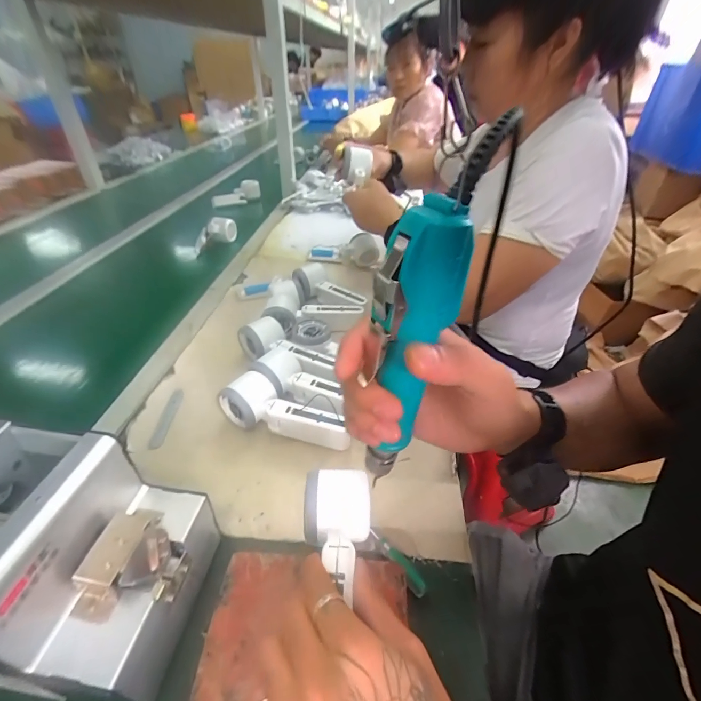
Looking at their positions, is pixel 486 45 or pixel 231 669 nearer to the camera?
pixel 231 669

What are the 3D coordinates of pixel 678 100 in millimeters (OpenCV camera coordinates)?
(1454, -1107, 1610)

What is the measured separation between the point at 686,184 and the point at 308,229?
180.0cm

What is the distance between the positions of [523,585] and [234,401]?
1.378ft

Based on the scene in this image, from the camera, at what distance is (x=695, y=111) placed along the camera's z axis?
5.287 ft

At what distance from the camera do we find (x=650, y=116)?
1650mm

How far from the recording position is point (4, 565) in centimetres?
20.0

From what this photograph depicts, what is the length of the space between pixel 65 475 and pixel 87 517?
0.115 ft

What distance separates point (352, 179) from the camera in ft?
2.269

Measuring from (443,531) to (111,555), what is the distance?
0.280m

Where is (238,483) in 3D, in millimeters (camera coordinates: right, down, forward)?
(-121, 144, 395)

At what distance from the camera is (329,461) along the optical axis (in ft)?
1.371

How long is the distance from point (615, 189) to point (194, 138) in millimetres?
2246

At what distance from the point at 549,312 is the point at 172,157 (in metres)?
1.720

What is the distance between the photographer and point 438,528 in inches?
14.23

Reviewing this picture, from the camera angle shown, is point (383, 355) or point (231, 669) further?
point (231, 669)

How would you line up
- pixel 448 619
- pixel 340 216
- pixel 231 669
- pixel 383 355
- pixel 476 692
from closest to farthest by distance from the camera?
pixel 383 355 → pixel 231 669 → pixel 476 692 → pixel 448 619 → pixel 340 216

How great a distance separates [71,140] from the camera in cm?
113.4

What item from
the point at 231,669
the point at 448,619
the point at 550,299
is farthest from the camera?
the point at 550,299

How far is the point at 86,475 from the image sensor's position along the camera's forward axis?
25.0 cm

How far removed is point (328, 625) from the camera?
0.204 metres

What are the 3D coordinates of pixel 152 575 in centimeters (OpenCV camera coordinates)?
(-13.9, 15.8, 25.5)
